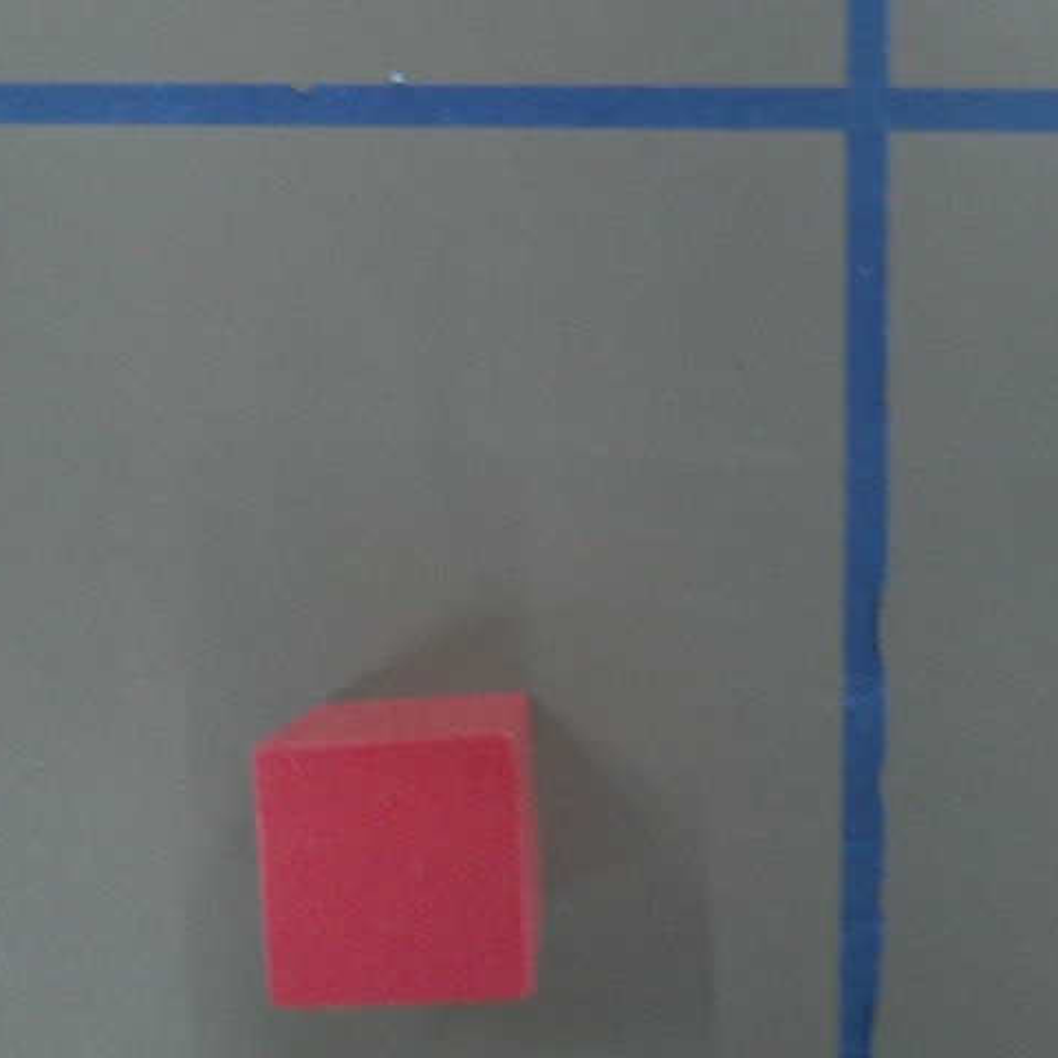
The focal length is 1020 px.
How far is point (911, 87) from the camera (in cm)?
24.1
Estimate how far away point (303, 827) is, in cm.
18.5
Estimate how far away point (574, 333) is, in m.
0.24
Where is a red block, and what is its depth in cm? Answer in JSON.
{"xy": [397, 836], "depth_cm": 18.4}
